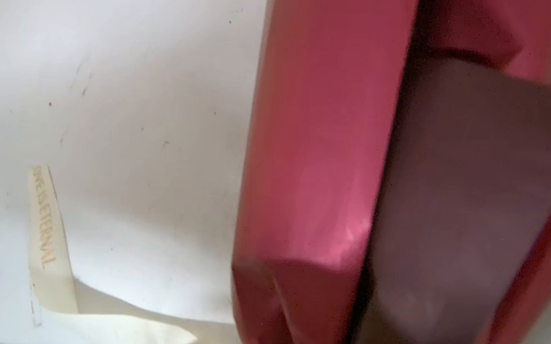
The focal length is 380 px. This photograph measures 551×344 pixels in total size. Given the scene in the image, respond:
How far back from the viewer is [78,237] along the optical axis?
264mm

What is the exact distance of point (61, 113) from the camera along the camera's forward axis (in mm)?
328

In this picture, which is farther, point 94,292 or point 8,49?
point 8,49

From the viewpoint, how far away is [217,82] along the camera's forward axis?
0.727 feet

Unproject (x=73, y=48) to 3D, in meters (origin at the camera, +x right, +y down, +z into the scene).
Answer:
(-0.184, -0.103, 0.349)

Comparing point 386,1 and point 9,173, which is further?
point 9,173

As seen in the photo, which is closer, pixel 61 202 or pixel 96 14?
pixel 61 202

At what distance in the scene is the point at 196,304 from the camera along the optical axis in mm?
187

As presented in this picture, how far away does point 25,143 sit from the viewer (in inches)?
14.07

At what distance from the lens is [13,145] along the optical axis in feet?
1.217

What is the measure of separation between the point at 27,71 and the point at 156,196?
27.9cm

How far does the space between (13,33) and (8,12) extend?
0.054m

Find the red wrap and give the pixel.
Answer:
(330, 105)

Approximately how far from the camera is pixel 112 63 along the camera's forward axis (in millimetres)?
299

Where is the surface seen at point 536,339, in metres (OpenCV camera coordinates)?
(0.077, 0.047, 0.110)

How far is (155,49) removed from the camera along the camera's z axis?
0.268 meters

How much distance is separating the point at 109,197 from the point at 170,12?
0.127m

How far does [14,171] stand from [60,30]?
136 mm
